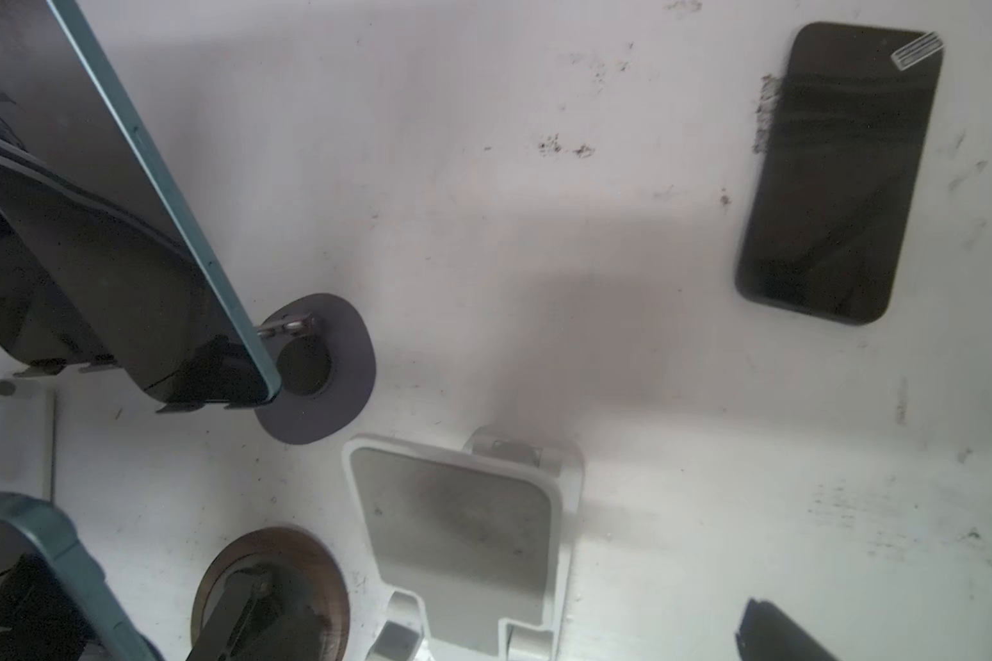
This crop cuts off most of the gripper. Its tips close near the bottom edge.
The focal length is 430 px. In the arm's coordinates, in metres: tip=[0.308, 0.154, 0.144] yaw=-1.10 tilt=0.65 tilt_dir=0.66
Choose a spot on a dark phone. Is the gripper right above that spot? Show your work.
Dark phone: pixel (852, 113)
Spot straight below the gripper: (554, 582)
Error right in the image ≈ 0.149 m
Error up in the image ≈ 0.202 m
Image right, in the arm's axes = (cos(yaw), sin(yaw)) = (cos(-1.10), sin(-1.10)) = (0.454, -0.891)
Image up, in the arm's axes = (-sin(yaw), cos(yaw)) = (0.891, 0.454)
Move = error right × image right + error up × image up = 0.149 × (0.454, -0.891) + 0.202 × (0.891, 0.454) = (0.248, -0.041) m
New position = tip + move = (0.308, 0.154) + (0.248, -0.041) = (0.556, 0.113) m
Distance to move = √(0.248² + (-0.041)²) = 0.251 m
Lined up (within 0.02 m)? 0.251 ≥ 0.02, so no
